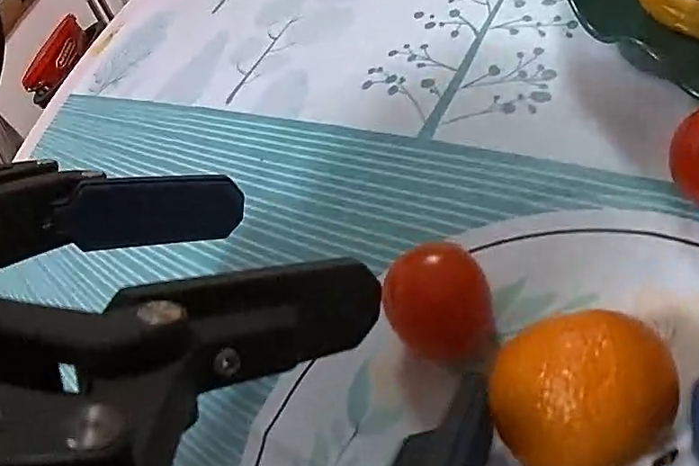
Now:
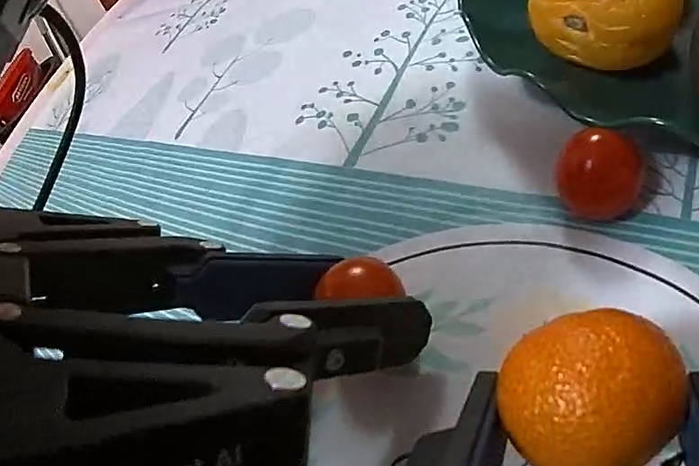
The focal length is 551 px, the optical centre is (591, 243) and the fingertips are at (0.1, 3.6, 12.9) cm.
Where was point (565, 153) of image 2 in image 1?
[681, 133]
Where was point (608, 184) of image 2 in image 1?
out of view
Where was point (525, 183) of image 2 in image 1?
[627, 163]
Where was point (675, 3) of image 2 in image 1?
out of view
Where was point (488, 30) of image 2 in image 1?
out of view
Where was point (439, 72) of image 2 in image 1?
[525, 36]
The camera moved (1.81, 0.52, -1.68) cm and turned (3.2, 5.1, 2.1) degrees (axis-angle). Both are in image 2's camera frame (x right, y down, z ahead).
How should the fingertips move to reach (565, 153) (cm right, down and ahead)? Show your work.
In image 1: (681, 133)
Lens distortion: small
Without the rotation = (681, 133) rotated by (-3.2, -5.1, -2.1) degrees = (627, 163)
Parallax in x = 627 - 565 = 62 px
Pixels from centre = 627 - 591 = 36 px
Depth = (focal length × move right - pixels from centre × move ahead) / parallax = (551 × 1.81 - 36 × (-1.68)) / 62 = (997.31 - (-60.48)) / 62 = 1057.79 / 62 = 17.1 cm
Right of the camera = (x - centre x) × depth / focal length = (565 - 591) × 17.1 / 551 = -0.8 cm
Down from the camera = (y - centre y) × depth / focal length = (153 - 243) × 17.1 / 551 = -2.8 cm
Offset = (right, down, depth) - fingertips = (-0.8, -2.8, 17.1) - (0.1, 3.6, 12.9) = (-0.9, -6.4, 4.2) cm
Between the fingers? no
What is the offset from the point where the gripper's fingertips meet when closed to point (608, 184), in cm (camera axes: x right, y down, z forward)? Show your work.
In image 1: out of view, so can't triangulate
Depth by eye ≈ 15.9 cm
Right of the camera = (x - centre x) × depth / focal length = (608 - 591) × 15.9 / 551 = 0.5 cm
Down from the camera = (y - centre y) × depth / focal length = (184 - 243) × 15.9 / 551 = -1.7 cm
Offset = (right, down, depth) - fingertips = (0.5, -1.7, 15.9) - (0.1, 3.6, 12.9) = (0.4, -5.3, 3.0) cm
Between the fingers? no
